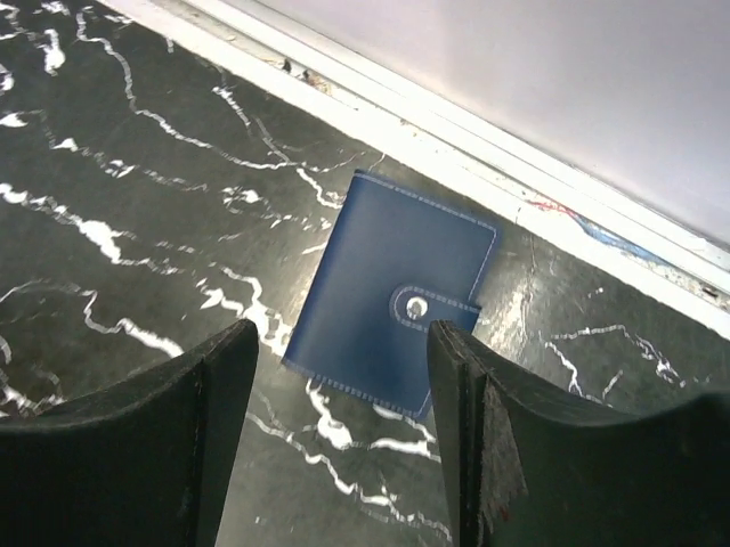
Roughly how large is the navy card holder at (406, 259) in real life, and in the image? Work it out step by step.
Real span ≈ 10.1 cm
Edges: (357, 396), (434, 201)
Span in pixels = √((434 − 357)² + (396 − 201)²) = 210 px
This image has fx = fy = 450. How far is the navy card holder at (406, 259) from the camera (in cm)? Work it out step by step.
Depth = focal length × real span / span in pixels = 450 × 10.1 / 210 = 21.6 cm
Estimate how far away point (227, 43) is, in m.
0.232
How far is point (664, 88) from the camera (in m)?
0.177
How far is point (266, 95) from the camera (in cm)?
23.2
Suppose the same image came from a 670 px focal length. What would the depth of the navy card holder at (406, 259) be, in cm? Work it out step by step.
Depth = focal length × real span / span in pixels = 670 × 10.1 / 210 = 32.2 cm
